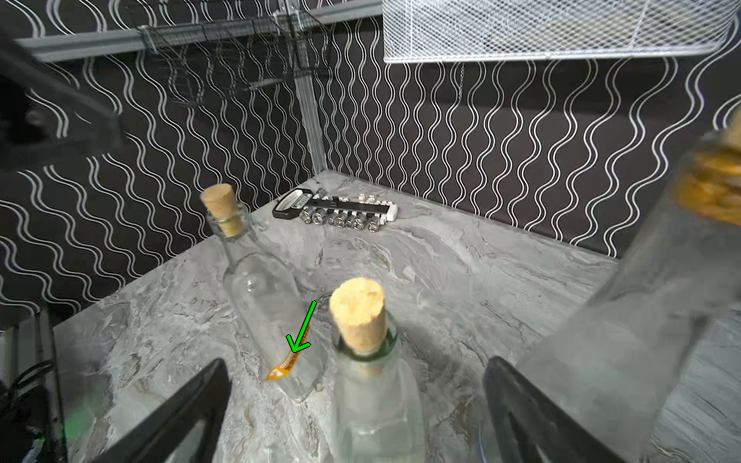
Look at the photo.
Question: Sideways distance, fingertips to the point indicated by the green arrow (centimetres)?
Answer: Roughly 7.4 centimetres left for the point indicated by the green arrow.

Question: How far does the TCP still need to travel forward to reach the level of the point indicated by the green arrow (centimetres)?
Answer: Around 13.7 centimetres forward.

